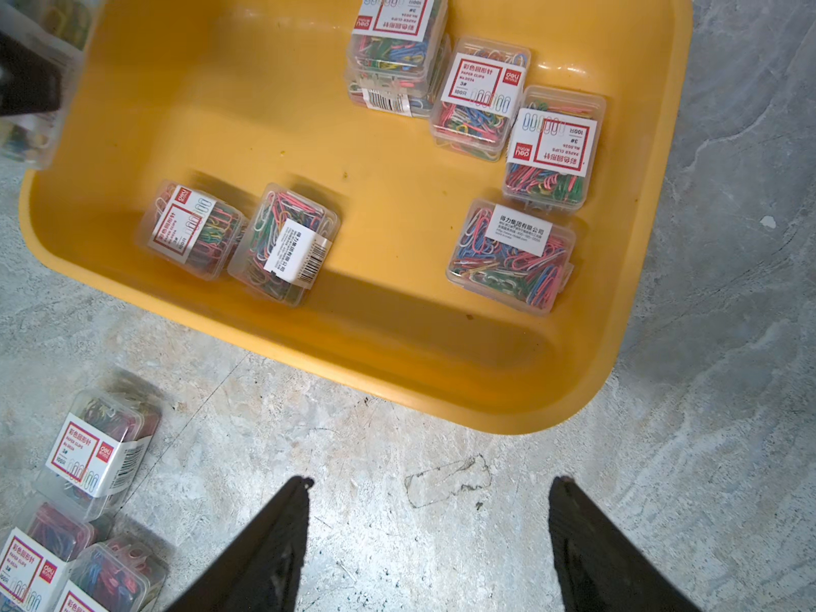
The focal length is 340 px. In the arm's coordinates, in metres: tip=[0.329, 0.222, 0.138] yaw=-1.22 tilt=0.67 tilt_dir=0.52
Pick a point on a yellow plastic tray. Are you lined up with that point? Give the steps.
Yellow plastic tray: at (212, 103)
Where the gripper would land if lowered straight down: (453, 428)
Offset right in the image ≈ -0.194 m
Offset up in the image ≈ 0.236 m
Image right, in the arm's axes = (cos(yaw), sin(yaw)) = (cos(-1.22), sin(-1.22)) = (0.344, -0.939)
Image up, in the arm's axes = (-sin(yaw), cos(yaw)) = (0.939, 0.344)
Move = offset right × image right + offset up × image up = -0.194 × (0.344, -0.939) + 0.236 × (0.939, 0.344) = (0.155, 0.263) m
Goal = tip + move = (0.329, 0.222) + (0.155, 0.263) = (0.484, 0.485) m
Length of the move = √(0.155² + 0.263²) = 0.305 m
Lined up (within 0.02 m)? 0.305 ≥ 0.02, so no
